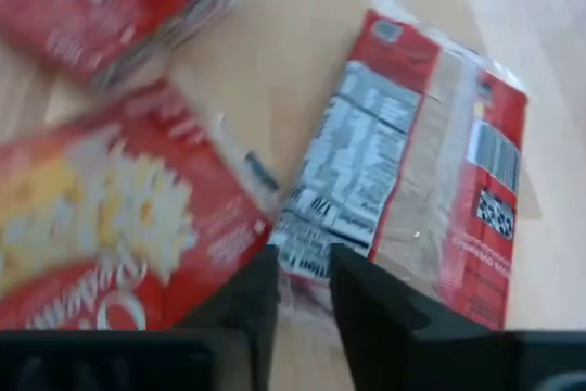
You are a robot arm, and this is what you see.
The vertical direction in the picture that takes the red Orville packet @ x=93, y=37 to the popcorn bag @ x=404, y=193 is down.
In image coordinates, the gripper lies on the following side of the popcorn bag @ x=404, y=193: left.
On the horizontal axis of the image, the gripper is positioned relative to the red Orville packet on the right.
